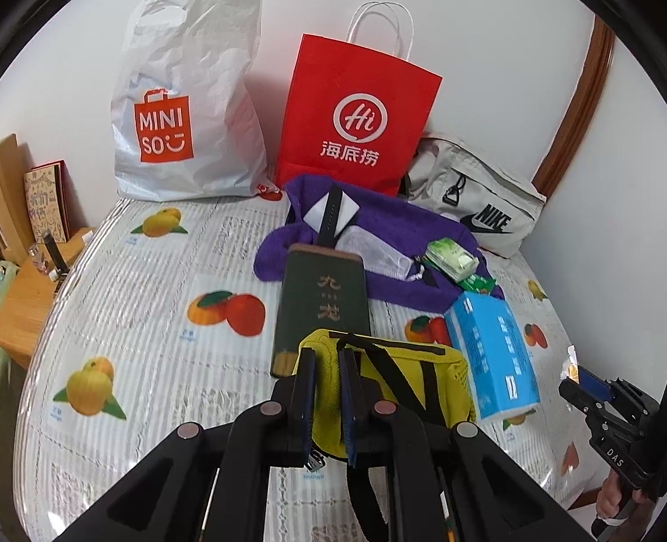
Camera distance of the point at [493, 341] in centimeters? 25.7
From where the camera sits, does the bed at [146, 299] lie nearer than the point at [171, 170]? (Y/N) Y
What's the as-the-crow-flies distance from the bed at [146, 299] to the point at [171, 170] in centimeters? 17.9
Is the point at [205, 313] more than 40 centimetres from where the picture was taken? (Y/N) N
